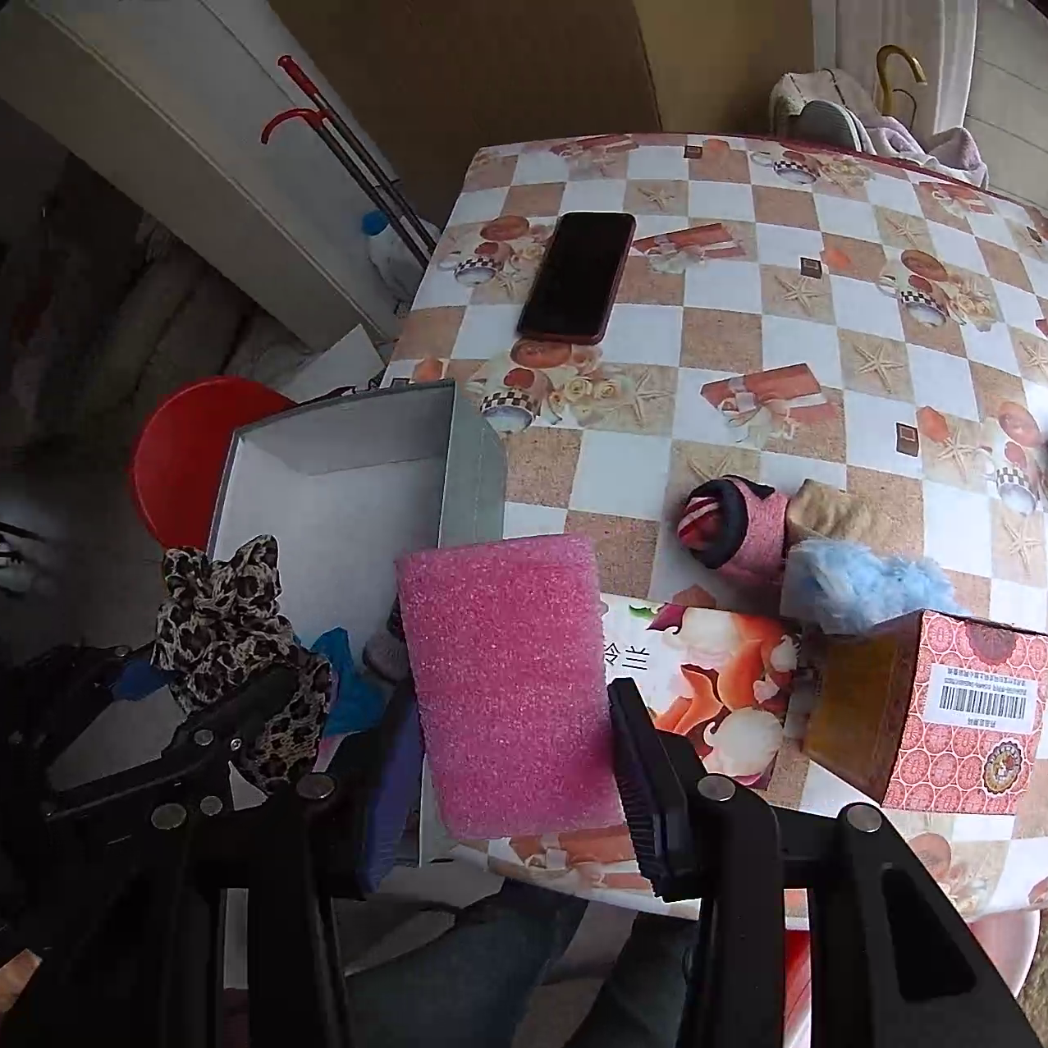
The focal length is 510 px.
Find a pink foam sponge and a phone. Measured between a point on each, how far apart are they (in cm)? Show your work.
Pink foam sponge: at (504, 620), depth: about 10.7 cm
Phone: at (573, 294), depth: about 39.1 cm
Difference across the image: about 24.7 cm
Depth difference = 39.1 - 10.7 = 28.4 cm
Total distance = sqrt(difference across the image^2 + depth difference^2) = sqrt(24.7^2 + 28.4^2) = 37.6 cm
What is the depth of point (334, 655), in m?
0.356
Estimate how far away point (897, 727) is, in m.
0.144
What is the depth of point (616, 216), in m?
0.396
